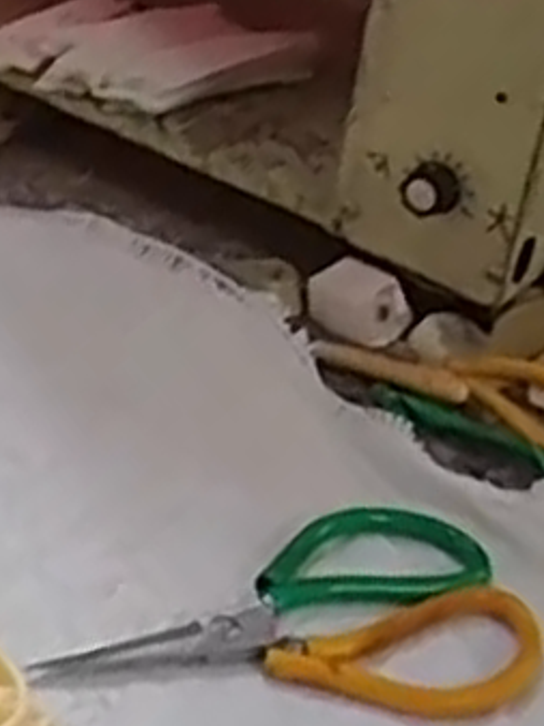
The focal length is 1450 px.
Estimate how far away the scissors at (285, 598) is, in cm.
55.4
